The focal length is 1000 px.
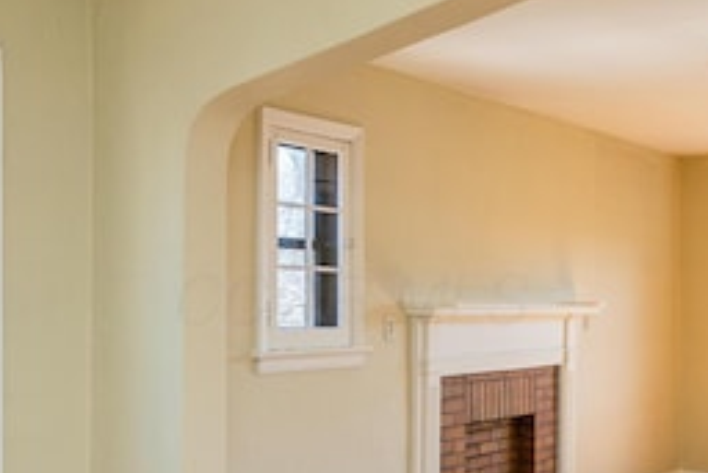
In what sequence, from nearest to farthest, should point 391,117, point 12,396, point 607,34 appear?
point 12,396 < point 607,34 < point 391,117

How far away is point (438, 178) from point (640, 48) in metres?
1.29

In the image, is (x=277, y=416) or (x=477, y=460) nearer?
(x=277, y=416)

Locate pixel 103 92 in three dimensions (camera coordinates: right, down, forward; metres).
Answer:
(-0.91, -0.52, 3.69)

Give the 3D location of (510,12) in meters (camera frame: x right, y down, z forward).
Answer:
(0.60, -0.86, 3.93)

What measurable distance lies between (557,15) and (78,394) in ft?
7.63

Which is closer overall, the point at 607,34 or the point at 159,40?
the point at 159,40

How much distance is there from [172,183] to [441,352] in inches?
89.5

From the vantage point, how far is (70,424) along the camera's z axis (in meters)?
3.59

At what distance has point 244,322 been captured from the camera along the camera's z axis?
168 inches

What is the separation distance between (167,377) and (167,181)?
67cm

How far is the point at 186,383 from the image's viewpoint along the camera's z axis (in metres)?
3.38

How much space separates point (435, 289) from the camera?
5337mm

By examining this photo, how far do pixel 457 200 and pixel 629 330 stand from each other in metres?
2.49

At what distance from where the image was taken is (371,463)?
4909mm

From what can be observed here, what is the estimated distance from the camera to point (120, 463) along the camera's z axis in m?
3.54

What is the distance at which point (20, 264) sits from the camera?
11.3 ft

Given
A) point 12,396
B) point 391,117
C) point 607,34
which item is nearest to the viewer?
point 12,396

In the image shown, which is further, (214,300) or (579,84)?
(579,84)

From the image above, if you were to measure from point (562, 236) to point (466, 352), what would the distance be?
1392mm

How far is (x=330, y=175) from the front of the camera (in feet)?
15.6

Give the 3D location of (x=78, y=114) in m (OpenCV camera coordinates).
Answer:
(-1.00, -0.44, 3.67)

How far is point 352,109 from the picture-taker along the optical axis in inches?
189
